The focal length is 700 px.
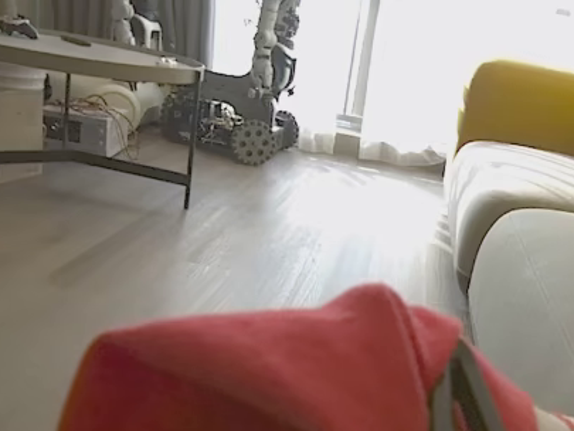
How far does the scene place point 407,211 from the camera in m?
2.933

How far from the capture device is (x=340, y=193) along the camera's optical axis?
3100 mm

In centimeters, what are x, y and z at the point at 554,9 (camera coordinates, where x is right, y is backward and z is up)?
(146.6, -374.5, 113.8)

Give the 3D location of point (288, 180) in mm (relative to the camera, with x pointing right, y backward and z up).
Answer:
(13, -3187, 149)

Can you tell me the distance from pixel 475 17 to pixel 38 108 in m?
2.363

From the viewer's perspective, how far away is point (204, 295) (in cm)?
180.4

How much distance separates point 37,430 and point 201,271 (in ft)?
2.684

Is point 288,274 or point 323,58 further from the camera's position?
point 323,58

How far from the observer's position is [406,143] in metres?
3.965

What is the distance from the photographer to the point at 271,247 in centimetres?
224.3

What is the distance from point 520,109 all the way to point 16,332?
210.0 centimetres

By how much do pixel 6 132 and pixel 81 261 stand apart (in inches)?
29.79

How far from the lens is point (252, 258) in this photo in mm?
2113

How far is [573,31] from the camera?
3737 millimetres

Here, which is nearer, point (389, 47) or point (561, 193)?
point (561, 193)

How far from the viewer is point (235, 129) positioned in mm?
3430

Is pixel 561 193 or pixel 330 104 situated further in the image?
pixel 330 104

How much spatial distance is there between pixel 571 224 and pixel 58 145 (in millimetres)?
2049

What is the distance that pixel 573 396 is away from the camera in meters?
0.781

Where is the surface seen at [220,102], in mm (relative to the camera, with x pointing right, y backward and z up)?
(-311, -3574, 543)

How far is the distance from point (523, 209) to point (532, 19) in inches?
94.70
